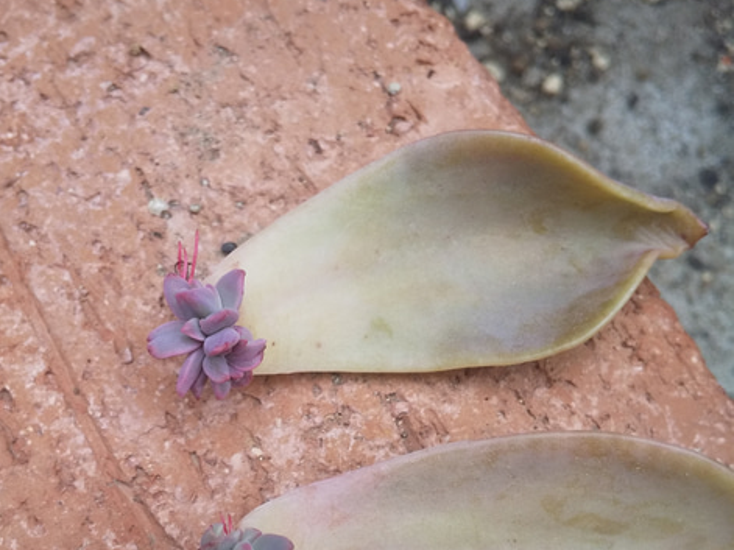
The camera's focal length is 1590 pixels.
Prompt: Determine the physical width of the purple succulent rosette at (206, 331). (Unit: millimetres) Leave out the unit.
Response: 14

Prompt: Determine the physical width of the large succulent leaf cutting at (454, 257). (Unit: millimetres) Leave out the unit.
Response: 35

Prompt: Give me a length estimate for the purple succulent rosette at (206, 331). (Unit: millimetres) Leave out the unit.
Response: 23

Prompt: In the real world, how long is the large succulent leaf cutting at (454, 257) in millimetres? Leave out the unit.
Response: 75

